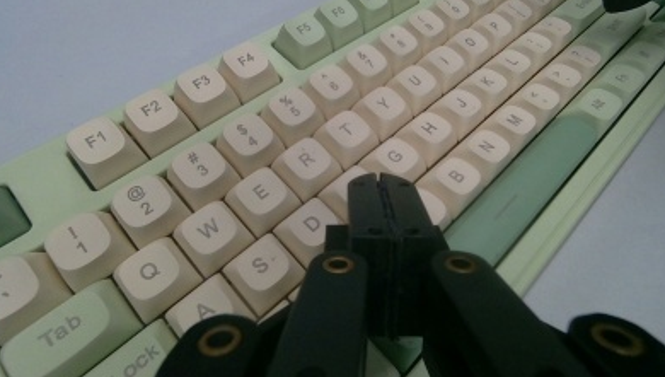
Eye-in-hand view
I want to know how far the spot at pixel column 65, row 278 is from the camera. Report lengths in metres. roughly 0.101 metres
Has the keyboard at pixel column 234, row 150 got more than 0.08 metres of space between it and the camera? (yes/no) yes
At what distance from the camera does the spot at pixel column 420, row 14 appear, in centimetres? roughly 16.2 centimetres
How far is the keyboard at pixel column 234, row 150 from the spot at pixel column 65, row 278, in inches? roughly 2.3 inches
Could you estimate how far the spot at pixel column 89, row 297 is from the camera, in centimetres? roughly 9.7 centimetres
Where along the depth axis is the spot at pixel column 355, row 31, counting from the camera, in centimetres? roughly 15.9 centimetres
